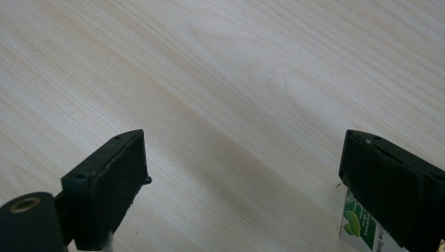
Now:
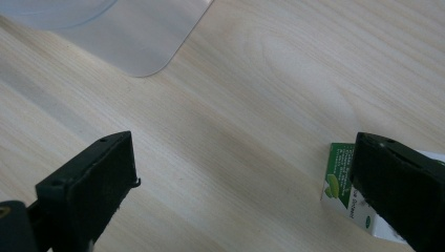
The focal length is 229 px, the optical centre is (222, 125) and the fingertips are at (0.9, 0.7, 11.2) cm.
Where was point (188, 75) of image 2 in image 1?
[213, 106]
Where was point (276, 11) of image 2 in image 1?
[299, 51]
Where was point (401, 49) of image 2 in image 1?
[414, 93]
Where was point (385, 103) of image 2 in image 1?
[400, 142]
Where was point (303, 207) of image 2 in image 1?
[322, 242]
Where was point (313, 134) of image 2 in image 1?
[332, 170]
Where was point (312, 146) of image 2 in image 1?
[330, 181]
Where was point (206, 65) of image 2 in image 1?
[230, 98]
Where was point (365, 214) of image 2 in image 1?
out of view
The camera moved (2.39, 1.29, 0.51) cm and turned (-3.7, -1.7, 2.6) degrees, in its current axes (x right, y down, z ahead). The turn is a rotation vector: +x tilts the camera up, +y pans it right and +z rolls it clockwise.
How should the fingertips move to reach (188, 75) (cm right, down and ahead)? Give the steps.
In image 1: (213, 106)
Lens distortion: small
Without the rotation = (213, 106) rotated by (3.7, 1.7, -2.6) degrees = (219, 91)
Disparity in x = 219 − 188 = 31 px
Pixels from centre = 219 − 222 = -3 px
Depth = (focal length × move right − pixels from centre × move ahead) / disparity = (229 × 2.39 − (-3) × 0.51) / 31 = (547.31 − (-1.53)) / 31 = 548.84 / 31 = 17.7 cm
Right of the camera = (x − centre x) × depth / focal length = (188 − 222) × 17.7 / 229 = -2.6 cm
Down from the camera = (y − centre y) × depth / focal length = (75 − 125) × 17.7 / 229 = -3.9 cm
Offset = (right, down, depth) − fingertips = (-2.6, -3.9, 17.7) − (0.9, 0.7, 11.2) = (-3.5, -4.6, 6.5) cm
Between the fingers? no
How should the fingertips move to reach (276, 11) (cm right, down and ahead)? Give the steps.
In image 1: (299, 51)
Lens distortion: small
Without the rotation = (299, 51) rotated by (3.7, 1.7, -2.6) degrees = (305, 30)
Disparity in x = 305 − 276 = 29 px
Pixels from centre = 305 − 222 = 83 px
Depth = (focal length × move right − pixels from centre × move ahead) / disparity = (229 × 2.39 − 83 × 0.51) / 29 = (547.31 − 42.33) / 29 = 504.98 / 29 = 17.4 cm
Right of the camera ≈ 4.2 cm
Down from the camera ≈ -8.8 cm
Offset = (right, down, depth) − fingertips = (4.2, -8.8, 17.4) − (0.9, 0.7, 11.2) = (3.3, -9.5, 6.2) cm
Between the fingers? no
